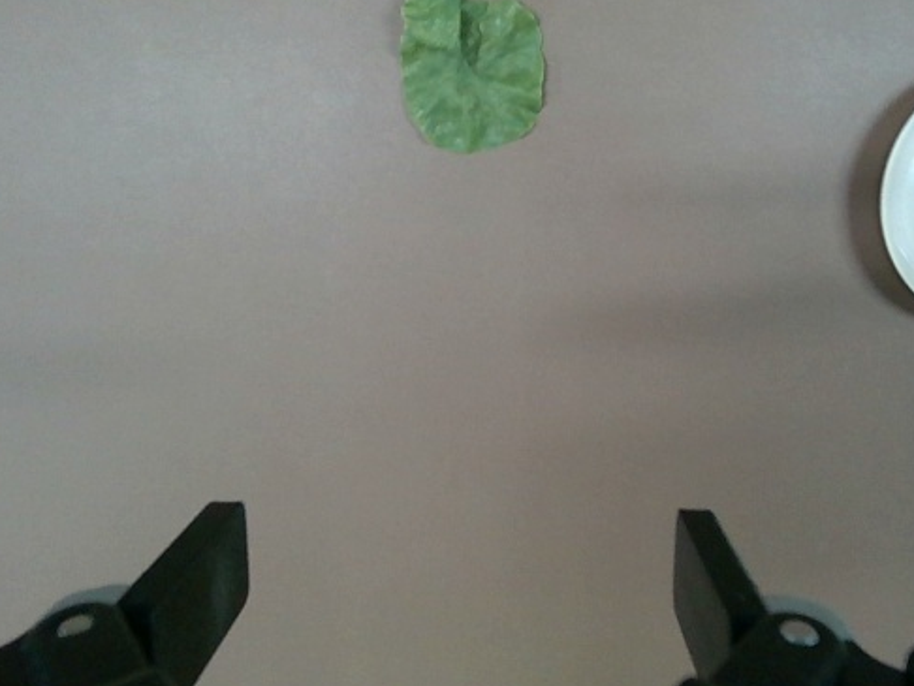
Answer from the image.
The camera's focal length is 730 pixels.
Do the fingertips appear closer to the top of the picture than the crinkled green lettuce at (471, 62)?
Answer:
No.
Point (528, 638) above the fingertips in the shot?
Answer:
No.
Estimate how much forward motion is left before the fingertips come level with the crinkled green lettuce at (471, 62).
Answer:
The crinkled green lettuce at (471, 62) is 38.0 cm ahead.
